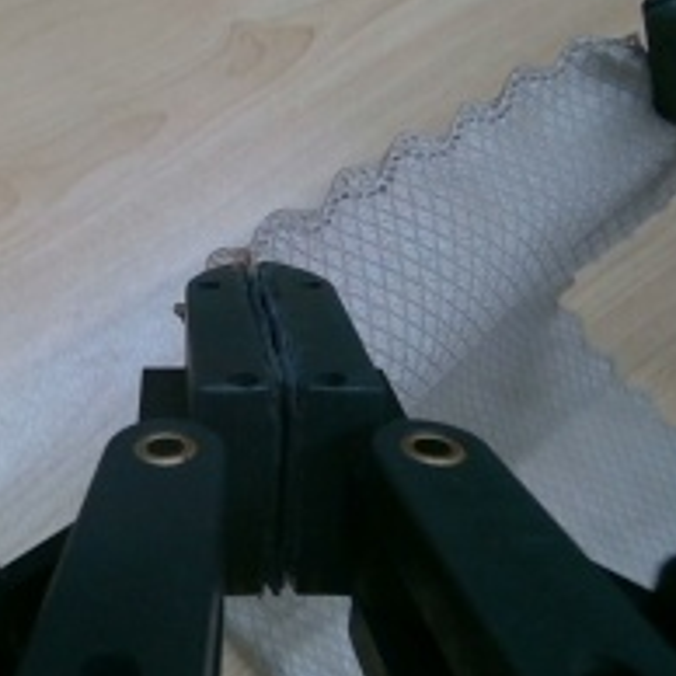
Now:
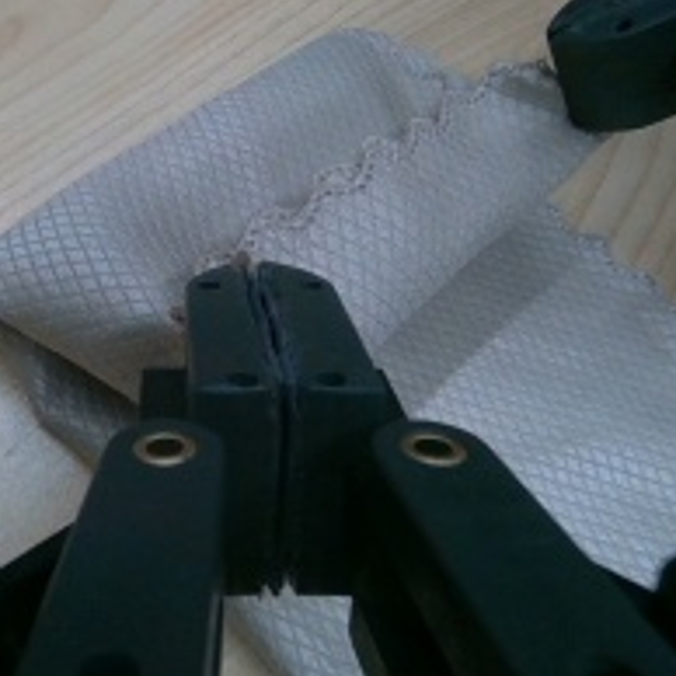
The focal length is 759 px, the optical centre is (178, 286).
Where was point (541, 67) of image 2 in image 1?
moved
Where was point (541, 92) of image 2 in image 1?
moved
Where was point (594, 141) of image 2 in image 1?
moved
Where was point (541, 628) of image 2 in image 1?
on the gripper
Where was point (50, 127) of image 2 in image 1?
hidden
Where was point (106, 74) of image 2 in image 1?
hidden
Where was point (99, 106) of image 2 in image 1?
hidden
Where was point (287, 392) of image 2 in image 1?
on the gripper
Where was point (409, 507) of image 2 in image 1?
on the gripper
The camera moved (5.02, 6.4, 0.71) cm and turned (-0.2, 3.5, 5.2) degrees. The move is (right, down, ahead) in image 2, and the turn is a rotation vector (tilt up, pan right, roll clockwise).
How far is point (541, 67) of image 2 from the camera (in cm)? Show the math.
Match in image 1: it moved, so can't triangulate
Depth ≈ 14.5 cm
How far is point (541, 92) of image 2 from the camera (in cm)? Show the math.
Match in image 1: it moved, so can't triangulate
Depth ≈ 14.1 cm
